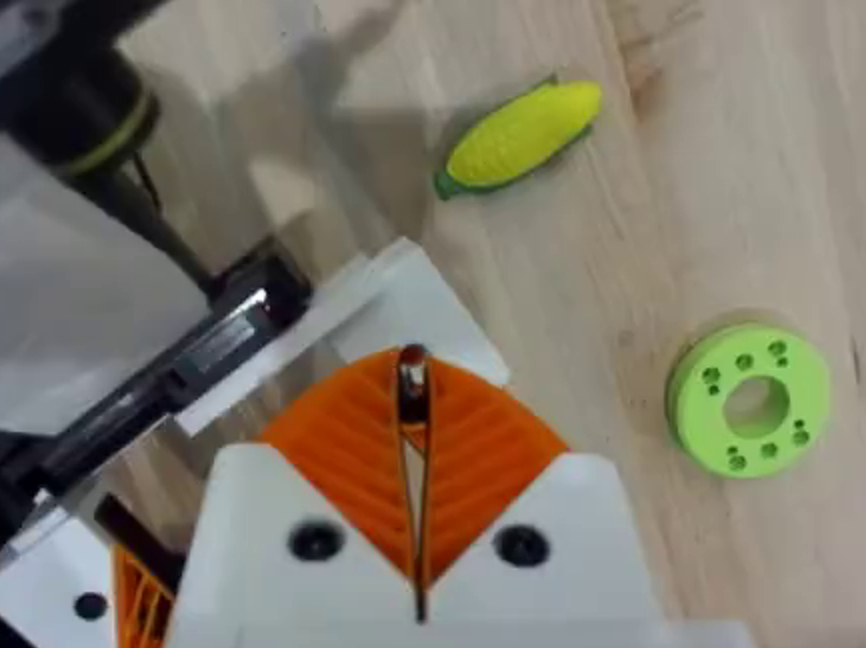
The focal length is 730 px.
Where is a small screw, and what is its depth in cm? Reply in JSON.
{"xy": [411, 371], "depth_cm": 18.7}
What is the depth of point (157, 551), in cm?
25.0
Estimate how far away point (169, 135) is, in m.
0.369
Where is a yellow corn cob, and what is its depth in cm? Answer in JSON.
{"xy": [521, 137], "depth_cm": 35.2}
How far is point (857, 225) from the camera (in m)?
0.404
